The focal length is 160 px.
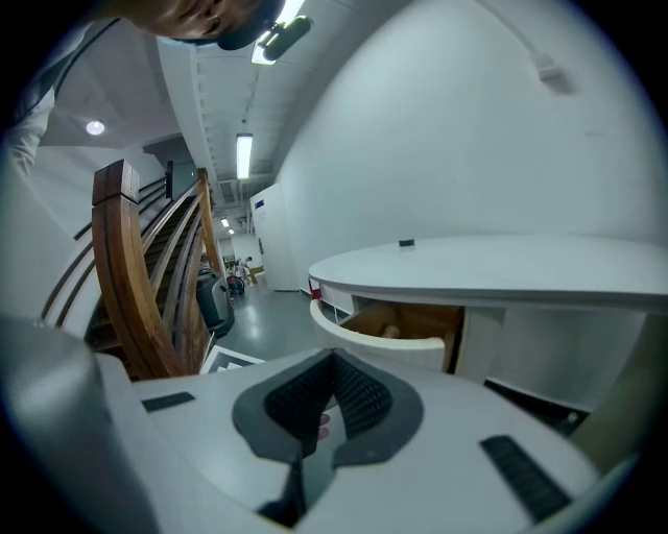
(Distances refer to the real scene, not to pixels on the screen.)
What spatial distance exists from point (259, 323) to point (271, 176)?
102.27 inches

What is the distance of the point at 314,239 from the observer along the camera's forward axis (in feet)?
5.635

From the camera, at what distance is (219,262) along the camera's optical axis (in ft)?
6.694

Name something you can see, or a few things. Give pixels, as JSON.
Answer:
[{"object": "wooden railing", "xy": [125, 261]}]

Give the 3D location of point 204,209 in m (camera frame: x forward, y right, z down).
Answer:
(1.761, -1.832, -0.843)

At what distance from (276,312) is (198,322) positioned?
0.986m

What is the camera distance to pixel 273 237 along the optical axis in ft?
8.943

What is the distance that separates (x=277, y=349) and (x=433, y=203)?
147.9 cm

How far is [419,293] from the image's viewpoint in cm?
14.0

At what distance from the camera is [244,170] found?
2029 millimetres

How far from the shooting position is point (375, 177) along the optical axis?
0.834 meters

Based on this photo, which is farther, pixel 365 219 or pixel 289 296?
pixel 289 296

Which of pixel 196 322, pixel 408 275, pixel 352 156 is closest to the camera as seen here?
pixel 408 275

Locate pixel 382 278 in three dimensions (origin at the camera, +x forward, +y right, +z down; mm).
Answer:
(185, 57, 12)

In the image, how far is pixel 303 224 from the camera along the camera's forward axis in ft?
6.227

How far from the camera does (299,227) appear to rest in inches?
80.90

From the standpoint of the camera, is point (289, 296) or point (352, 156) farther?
point (289, 296)

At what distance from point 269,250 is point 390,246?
277.7 cm
